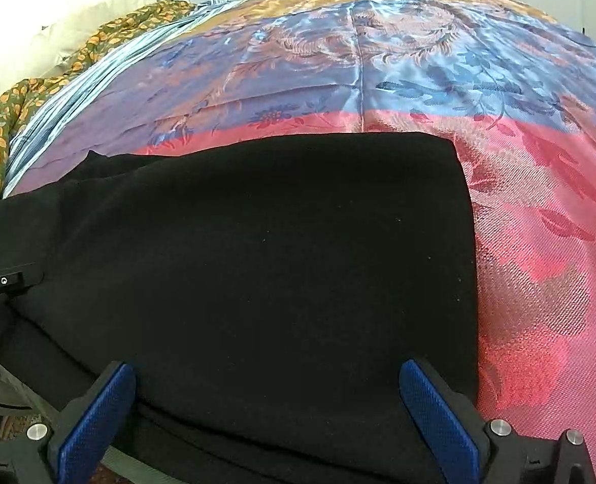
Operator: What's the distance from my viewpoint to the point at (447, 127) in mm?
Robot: Roughly 201 mm from the viewpoint.
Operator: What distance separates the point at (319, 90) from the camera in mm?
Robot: Maybe 279 mm.
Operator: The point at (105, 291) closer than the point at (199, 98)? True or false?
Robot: True.
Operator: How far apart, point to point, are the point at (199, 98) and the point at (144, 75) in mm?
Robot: That's roughly 355 mm.
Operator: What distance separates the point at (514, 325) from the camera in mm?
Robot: Estimated at 105 mm.
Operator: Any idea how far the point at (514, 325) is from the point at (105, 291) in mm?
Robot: Roughly 196 mm.
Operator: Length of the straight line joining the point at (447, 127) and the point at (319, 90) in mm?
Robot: My estimate is 133 mm.
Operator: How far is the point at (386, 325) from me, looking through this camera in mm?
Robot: Approximately 112 mm.
